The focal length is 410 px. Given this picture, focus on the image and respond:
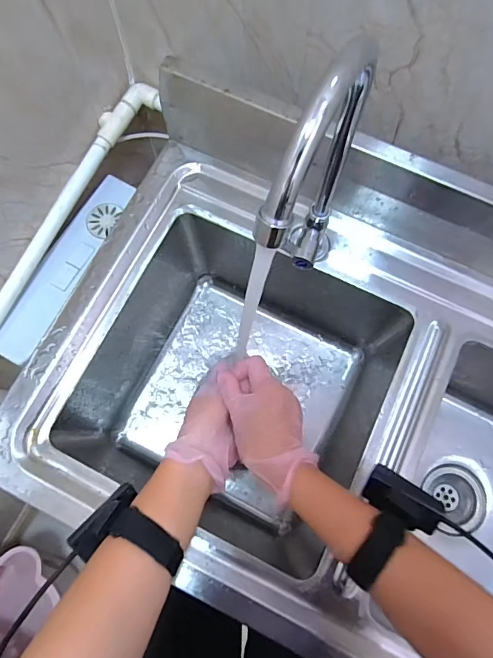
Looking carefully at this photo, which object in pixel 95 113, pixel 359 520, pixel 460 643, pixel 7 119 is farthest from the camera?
pixel 95 113

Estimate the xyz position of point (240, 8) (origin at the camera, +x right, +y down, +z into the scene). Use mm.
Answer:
(-8, -392, 506)

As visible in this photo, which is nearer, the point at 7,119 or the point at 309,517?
the point at 309,517

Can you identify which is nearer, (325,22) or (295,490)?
(295,490)

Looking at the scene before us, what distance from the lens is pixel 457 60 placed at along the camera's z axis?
1.418 ft

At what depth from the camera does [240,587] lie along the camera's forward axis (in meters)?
0.45

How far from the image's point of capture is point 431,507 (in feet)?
1.21

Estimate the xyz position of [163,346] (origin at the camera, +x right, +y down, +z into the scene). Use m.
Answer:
(-0.155, 0.032, 0.768)

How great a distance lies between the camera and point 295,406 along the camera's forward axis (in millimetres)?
424

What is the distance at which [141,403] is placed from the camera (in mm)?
746

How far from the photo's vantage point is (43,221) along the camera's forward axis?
0.67m

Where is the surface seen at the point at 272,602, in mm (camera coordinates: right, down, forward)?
(29, 297, 450)

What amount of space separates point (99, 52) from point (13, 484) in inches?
24.13

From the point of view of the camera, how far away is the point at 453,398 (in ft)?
2.46

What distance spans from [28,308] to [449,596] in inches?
26.36

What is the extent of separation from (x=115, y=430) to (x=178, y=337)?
198mm

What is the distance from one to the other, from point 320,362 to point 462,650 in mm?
506

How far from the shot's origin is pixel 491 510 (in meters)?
0.71

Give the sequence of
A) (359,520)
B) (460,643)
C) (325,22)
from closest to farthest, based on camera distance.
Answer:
1. (460,643)
2. (359,520)
3. (325,22)

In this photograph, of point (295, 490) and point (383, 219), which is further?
point (383, 219)

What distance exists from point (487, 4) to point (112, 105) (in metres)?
0.56

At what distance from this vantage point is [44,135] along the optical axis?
1.981 feet
